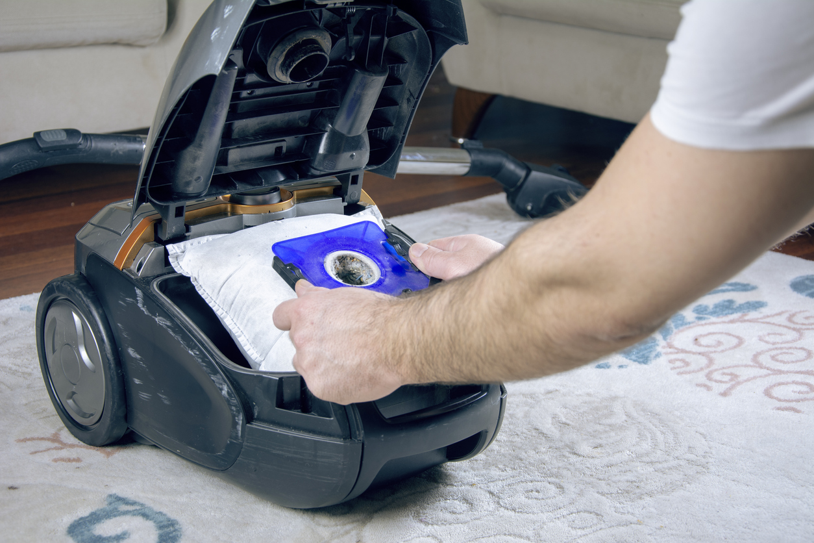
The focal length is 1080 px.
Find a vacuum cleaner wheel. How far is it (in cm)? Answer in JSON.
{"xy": [80, 362], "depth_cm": 97.0}
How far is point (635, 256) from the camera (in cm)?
65.3
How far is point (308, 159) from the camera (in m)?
1.01
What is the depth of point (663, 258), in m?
0.65
